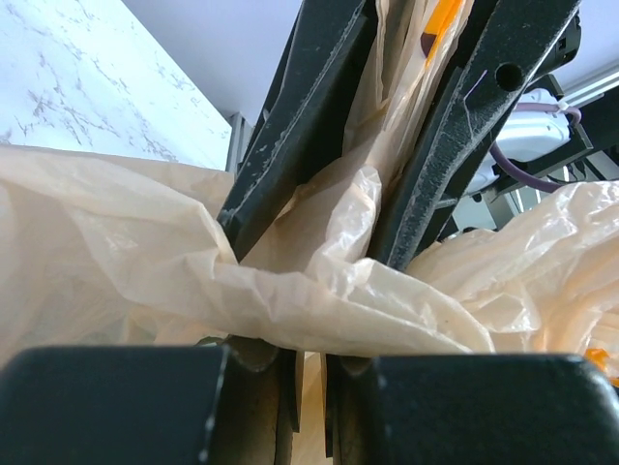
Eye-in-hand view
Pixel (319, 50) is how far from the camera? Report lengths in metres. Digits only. 0.097
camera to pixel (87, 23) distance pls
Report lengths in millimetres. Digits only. 412
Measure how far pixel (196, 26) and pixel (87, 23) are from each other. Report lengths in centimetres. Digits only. 19.1
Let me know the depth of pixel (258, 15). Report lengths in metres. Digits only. 0.569
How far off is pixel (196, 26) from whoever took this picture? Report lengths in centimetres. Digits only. 56.9
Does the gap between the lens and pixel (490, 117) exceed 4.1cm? Yes
